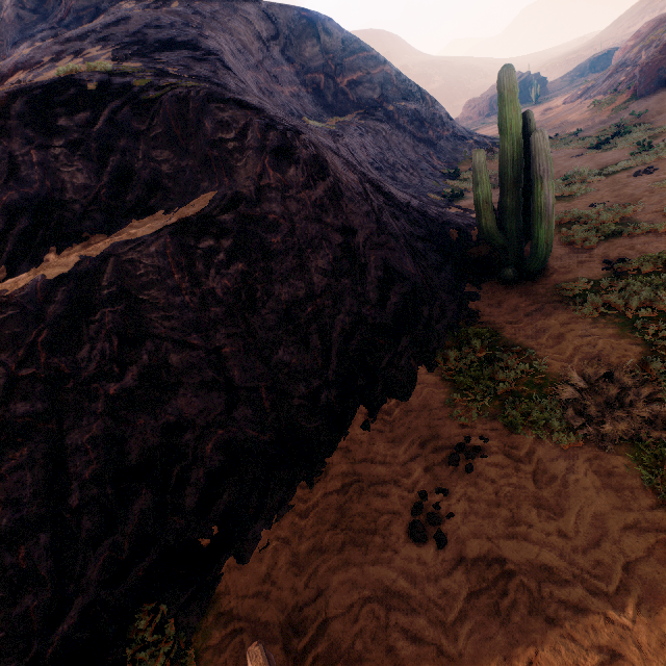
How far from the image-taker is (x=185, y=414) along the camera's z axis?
4.55 m

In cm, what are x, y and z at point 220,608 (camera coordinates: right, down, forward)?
(-124, 302, 366)

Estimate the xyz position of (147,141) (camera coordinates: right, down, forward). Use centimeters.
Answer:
(-363, -376, 652)

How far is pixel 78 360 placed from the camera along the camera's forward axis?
4.14 metres

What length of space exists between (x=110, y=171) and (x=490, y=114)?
73689mm

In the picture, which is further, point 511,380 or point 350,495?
point 511,380

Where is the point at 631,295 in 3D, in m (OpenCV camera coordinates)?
(5.39, -0.69, 6.02)

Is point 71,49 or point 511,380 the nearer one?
point 511,380

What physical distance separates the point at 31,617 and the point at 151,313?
3.36m

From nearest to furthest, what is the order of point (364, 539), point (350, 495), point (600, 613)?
point (600, 613) → point (364, 539) → point (350, 495)

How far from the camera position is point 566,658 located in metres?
2.61

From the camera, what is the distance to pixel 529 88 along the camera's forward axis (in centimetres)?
5966

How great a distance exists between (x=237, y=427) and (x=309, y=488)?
4.37 feet

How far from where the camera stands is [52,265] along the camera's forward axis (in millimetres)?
4582

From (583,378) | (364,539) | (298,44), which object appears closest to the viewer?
(364,539)

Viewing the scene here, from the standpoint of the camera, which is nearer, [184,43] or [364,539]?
[364,539]

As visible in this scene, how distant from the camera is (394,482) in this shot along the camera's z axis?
14.1ft

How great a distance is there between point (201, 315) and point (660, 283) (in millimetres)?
7911

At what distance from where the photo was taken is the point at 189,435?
4500 mm

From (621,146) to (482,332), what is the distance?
605 inches

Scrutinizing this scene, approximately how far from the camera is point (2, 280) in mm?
5461

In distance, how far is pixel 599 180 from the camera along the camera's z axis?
11.9 m

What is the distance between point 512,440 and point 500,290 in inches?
168
